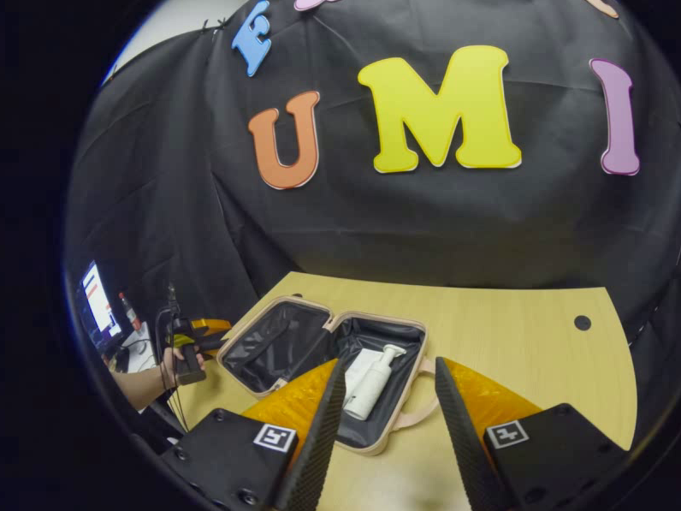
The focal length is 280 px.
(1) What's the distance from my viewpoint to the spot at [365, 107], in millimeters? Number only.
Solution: 583
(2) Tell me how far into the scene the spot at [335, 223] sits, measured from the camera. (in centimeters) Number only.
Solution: 74.6
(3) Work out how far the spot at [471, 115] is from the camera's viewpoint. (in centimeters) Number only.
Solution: 48.9
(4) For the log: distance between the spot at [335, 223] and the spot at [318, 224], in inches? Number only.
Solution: 1.8
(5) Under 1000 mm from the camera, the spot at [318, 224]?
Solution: yes
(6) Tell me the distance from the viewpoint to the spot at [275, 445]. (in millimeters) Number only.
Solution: 65
